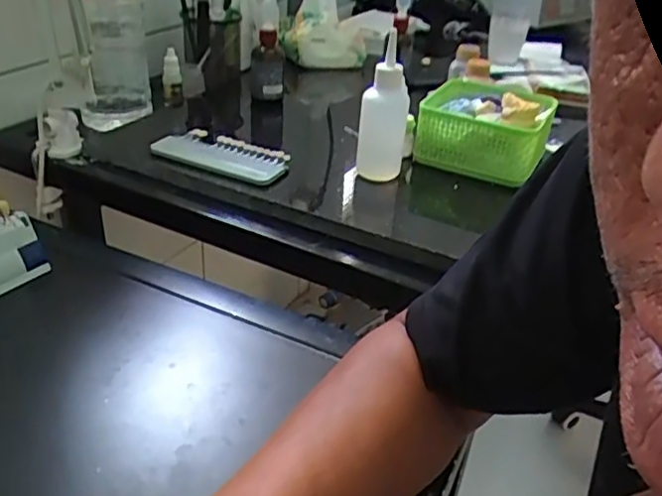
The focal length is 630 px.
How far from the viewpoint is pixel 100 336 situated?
54.6cm

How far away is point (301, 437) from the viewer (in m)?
0.33

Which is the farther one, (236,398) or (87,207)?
(87,207)

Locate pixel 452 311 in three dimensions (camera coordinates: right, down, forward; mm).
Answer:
(70, 37, 362)

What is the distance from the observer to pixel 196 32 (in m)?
0.98

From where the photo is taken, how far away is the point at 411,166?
72.9 cm

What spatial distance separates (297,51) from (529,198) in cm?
77.2

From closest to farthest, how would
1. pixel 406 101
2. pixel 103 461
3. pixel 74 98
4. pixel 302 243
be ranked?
pixel 103 461, pixel 302 243, pixel 406 101, pixel 74 98

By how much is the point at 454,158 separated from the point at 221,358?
34.6 centimetres

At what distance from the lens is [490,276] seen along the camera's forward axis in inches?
13.81

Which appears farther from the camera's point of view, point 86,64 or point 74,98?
point 74,98

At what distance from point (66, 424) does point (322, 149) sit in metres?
1.00

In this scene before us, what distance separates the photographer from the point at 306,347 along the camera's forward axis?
54.0cm

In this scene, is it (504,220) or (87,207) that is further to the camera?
(87,207)

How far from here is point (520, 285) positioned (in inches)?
13.07

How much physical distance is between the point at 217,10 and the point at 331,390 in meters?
0.72

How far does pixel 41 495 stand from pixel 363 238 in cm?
33.1

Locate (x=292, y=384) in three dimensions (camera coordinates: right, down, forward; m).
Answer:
(-0.031, 0.110, 0.510)

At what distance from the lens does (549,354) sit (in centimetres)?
32.7

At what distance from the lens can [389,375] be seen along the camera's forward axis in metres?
0.37

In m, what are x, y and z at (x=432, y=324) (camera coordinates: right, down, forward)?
(0.060, 0.046, 0.375)

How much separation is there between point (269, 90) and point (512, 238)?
573 millimetres

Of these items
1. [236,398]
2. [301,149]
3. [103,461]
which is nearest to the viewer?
[103,461]
